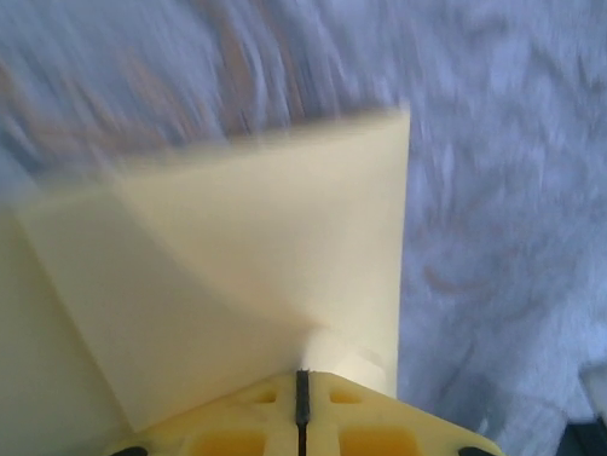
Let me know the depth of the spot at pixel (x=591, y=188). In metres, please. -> 0.213
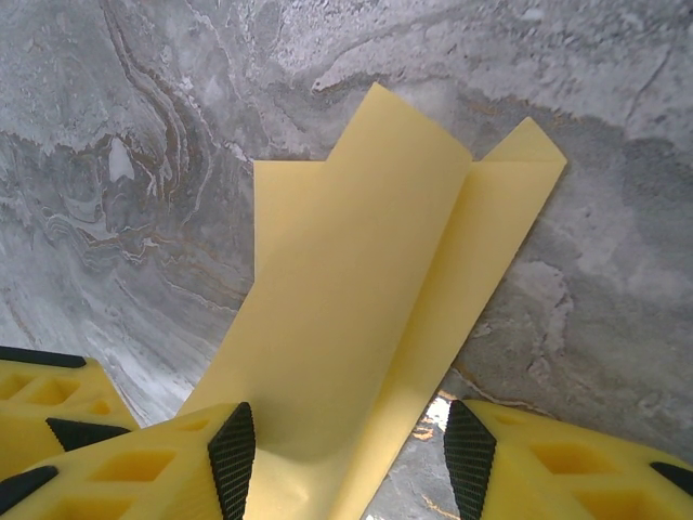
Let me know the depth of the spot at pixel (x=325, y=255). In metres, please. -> 0.092
